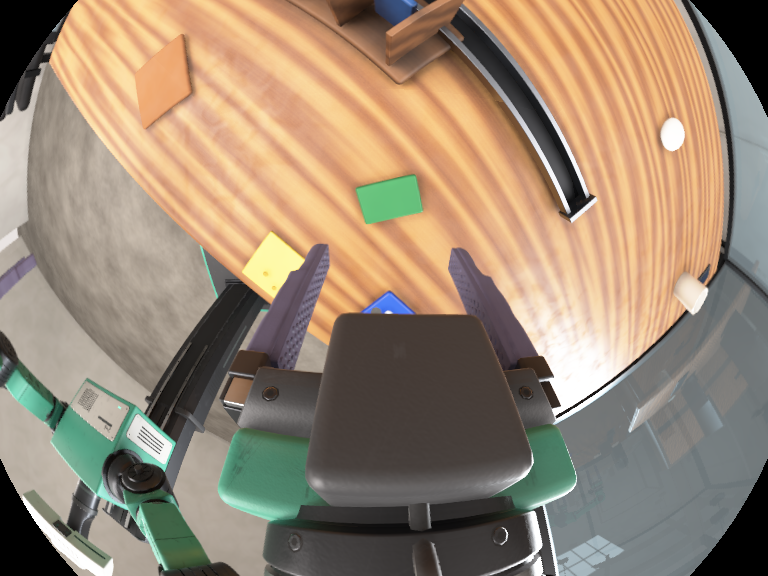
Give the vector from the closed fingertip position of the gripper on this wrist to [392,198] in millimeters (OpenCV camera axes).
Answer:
(6, -82, 113)

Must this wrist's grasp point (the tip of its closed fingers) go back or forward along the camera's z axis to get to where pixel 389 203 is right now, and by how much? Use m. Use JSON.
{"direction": "forward", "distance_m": 0.117}

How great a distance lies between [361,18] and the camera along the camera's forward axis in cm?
15.5

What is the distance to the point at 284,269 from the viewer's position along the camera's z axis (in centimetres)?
33.5

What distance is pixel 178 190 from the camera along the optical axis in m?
0.265

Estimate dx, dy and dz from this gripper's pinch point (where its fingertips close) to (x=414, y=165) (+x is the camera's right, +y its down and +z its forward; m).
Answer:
(0.031, -0.119, 0.099)

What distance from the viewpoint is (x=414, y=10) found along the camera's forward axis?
0.116 metres

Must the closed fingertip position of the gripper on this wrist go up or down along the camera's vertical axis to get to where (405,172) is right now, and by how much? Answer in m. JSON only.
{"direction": "up", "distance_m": 0.112}

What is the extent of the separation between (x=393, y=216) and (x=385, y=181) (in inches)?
1.71

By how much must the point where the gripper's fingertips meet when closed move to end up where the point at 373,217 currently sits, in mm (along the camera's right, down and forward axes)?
(-17, -63, 126)

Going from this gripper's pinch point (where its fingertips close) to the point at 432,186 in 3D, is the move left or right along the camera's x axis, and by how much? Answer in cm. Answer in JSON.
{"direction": "right", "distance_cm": 5.3}

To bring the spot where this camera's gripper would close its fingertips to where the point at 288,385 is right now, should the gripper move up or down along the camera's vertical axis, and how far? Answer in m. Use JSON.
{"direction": "down", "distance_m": 0.046}

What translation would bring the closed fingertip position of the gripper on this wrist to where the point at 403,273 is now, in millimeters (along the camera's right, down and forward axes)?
(23, 1, 178)

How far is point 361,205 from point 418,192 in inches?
2.69

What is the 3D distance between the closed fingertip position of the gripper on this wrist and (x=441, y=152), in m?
0.172

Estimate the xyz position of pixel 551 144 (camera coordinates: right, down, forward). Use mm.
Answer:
(207, -178, 230)

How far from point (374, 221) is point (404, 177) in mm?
64

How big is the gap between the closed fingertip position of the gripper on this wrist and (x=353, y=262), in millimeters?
175

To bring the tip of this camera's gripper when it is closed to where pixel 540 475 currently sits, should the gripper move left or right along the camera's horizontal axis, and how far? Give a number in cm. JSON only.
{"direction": "right", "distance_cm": 3.0}

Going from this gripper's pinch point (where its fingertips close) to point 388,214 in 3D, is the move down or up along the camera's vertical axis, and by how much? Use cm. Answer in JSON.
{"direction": "up", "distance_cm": 6.6}
